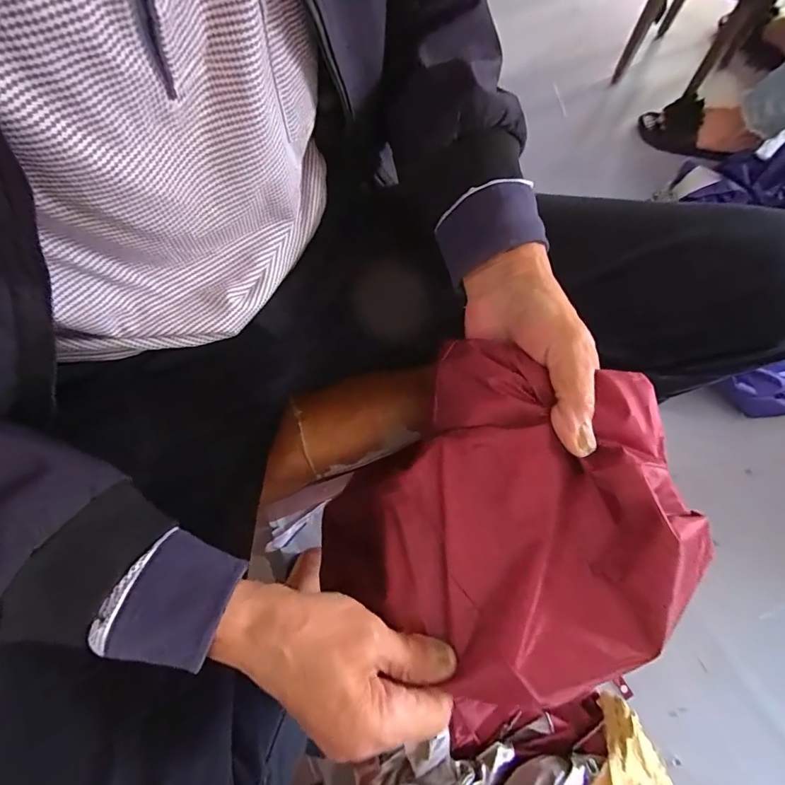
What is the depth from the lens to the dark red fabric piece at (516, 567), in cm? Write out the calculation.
Opposite edges: (374, 614), (647, 379)
Real size across the view ≈ 22.8 cm
Size in pixels = √((647 − 374)² + (614 − 379)²) = 360 px
Focal length ≈ 450 px
Distance = focal length × real size ÷ size in pixels = 450 × 22.8 ÷ 360 = 28.5 cm
